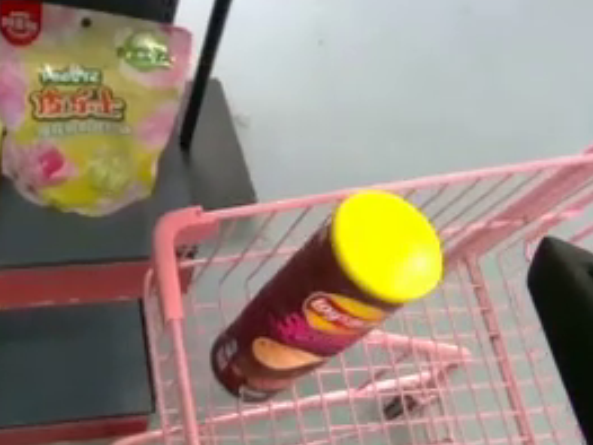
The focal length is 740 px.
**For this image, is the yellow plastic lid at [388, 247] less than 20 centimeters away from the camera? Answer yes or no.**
no

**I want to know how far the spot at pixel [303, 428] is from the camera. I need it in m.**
Approximately 1.165 meters.

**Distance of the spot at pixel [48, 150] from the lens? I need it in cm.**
It's roughly 63.6 centimeters from the lens.

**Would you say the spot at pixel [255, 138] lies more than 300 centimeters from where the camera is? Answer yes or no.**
no

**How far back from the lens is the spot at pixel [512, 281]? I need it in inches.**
55.3 inches, roughly.

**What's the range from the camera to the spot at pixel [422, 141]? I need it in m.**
1.638 meters.

